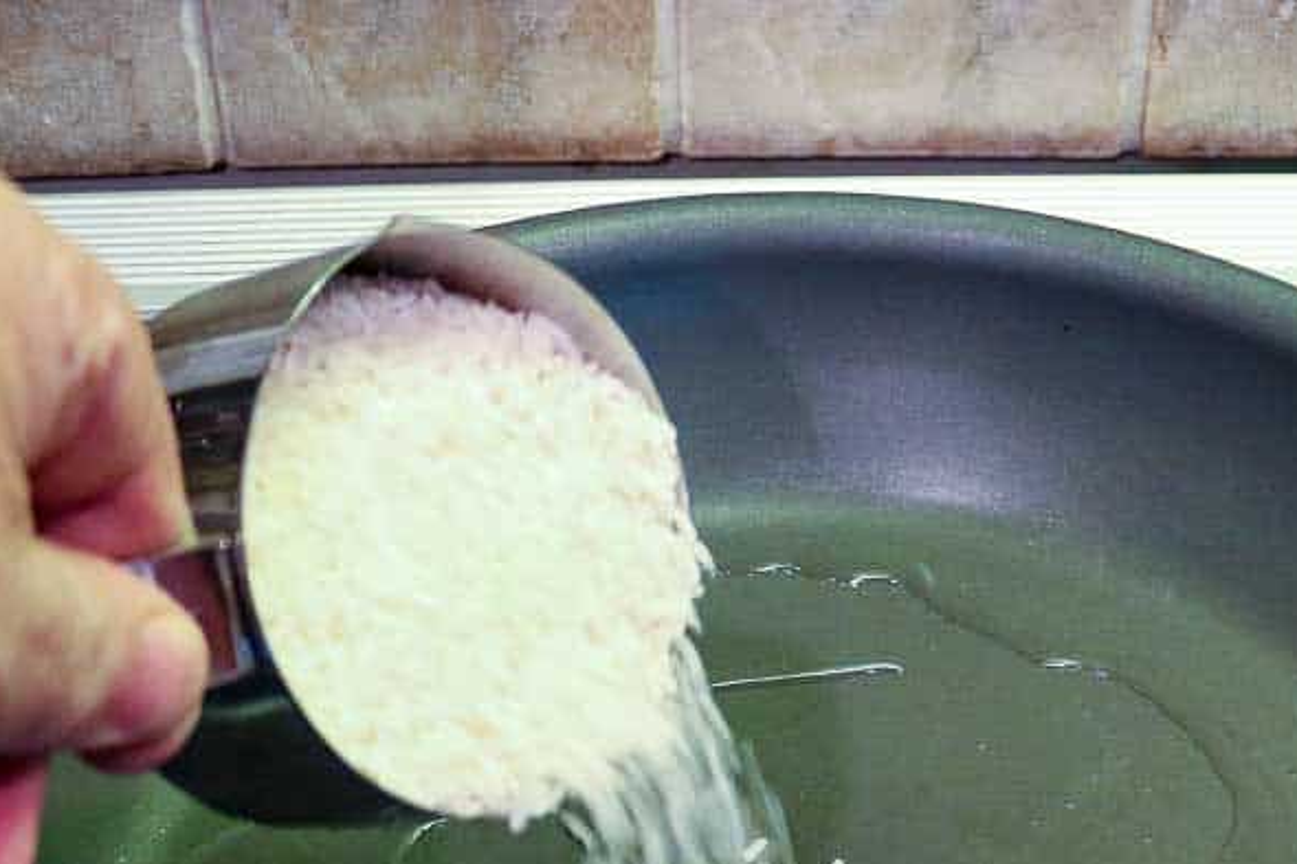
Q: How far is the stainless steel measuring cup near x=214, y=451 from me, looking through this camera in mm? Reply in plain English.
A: 501 mm or so.
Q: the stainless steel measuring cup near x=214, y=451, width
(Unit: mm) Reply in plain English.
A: Around 83 mm across.
